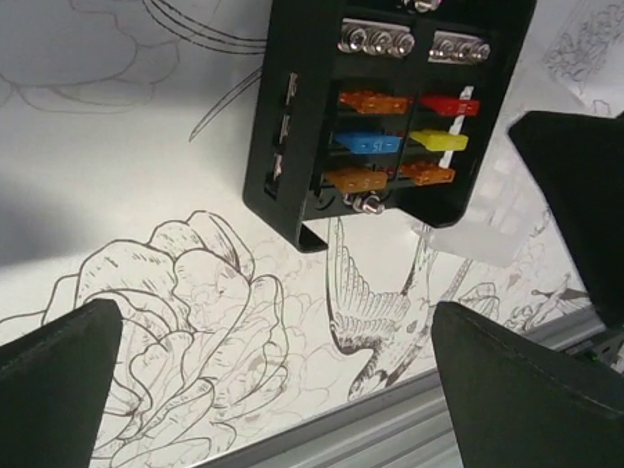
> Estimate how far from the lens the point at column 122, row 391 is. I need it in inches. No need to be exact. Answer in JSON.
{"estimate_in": 8}
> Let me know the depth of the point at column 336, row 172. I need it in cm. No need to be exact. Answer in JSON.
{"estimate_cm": 18}
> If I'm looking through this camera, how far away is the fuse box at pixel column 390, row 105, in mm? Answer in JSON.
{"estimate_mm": 172}
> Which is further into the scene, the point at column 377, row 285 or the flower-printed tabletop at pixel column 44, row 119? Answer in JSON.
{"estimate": "point at column 377, row 285"}
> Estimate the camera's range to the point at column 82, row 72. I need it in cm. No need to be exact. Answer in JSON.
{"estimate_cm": 14}
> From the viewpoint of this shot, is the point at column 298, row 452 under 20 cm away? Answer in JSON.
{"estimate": false}
